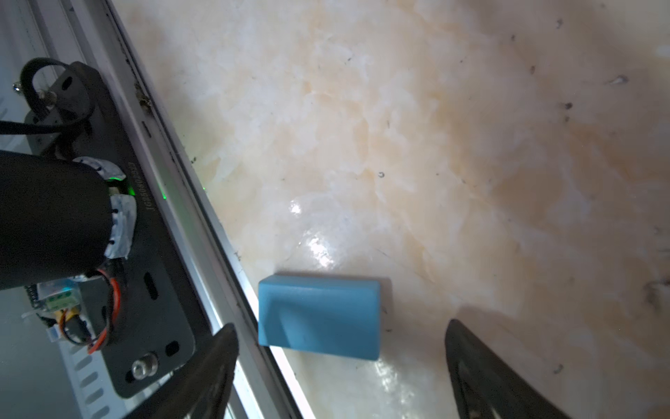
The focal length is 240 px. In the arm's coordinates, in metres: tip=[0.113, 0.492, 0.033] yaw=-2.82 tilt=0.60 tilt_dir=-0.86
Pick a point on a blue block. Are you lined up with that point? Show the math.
Blue block: pixel (319, 315)
Where the gripper would land, going straight down: (342, 331)
Error right in the picture ≈ -0.011 m
Error up in the picture ≈ 0.006 m
Picture right, in the arm's axes = (cos(yaw), sin(yaw)) = (cos(-2.82), sin(-2.82)) = (-0.949, -0.316)
Picture up, in the arm's axes = (-sin(yaw), cos(yaw)) = (0.316, -0.949)
Move = error right * picture right + error up * picture up = -0.011 * (-0.949, -0.316) + 0.006 * (0.316, -0.949) = (0.012, -0.002) m
Goal = tip + move = (0.113, 0.492) + (0.012, -0.002) = (0.125, 0.490) m
Length of the move = sqrt(0.012^2 + (-0.002)^2) = 0.012 m
Lined up (within 0.02 m)? 0.012 < 0.02, so yes
